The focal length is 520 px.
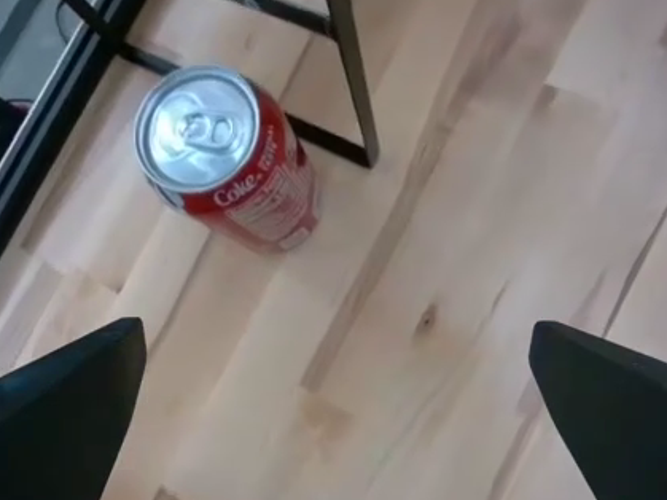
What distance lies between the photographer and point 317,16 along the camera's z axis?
0.578ft

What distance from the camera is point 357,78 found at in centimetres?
22.2

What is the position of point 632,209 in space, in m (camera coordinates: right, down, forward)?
(0.162, -0.022, 0.292)

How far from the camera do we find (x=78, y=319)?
338 millimetres

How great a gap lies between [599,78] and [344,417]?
245 mm

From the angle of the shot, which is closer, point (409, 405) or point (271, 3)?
point (271, 3)

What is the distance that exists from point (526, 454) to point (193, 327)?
207 millimetres

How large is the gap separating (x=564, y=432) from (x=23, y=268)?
1.200ft

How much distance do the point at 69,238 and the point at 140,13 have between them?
0.172 meters

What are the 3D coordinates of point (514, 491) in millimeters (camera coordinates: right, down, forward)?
(96, 129, 281)

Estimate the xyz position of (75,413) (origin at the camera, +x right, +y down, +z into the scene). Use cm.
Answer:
(-3.9, 2.5, 7.5)

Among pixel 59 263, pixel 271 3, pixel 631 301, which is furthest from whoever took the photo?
pixel 59 263

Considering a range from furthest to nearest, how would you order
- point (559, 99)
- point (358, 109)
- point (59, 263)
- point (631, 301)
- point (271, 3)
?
point (59, 263) > point (559, 99) > point (631, 301) > point (358, 109) > point (271, 3)

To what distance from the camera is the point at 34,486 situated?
0.065 meters

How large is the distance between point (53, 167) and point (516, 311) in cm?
32.7

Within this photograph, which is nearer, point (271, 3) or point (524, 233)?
point (271, 3)

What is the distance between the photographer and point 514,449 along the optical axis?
0.932ft

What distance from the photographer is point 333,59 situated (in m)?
0.338

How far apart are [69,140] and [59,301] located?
0.117 meters

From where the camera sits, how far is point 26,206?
14.02 inches

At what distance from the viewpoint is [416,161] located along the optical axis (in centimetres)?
31.8

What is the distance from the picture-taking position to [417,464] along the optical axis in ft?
0.962
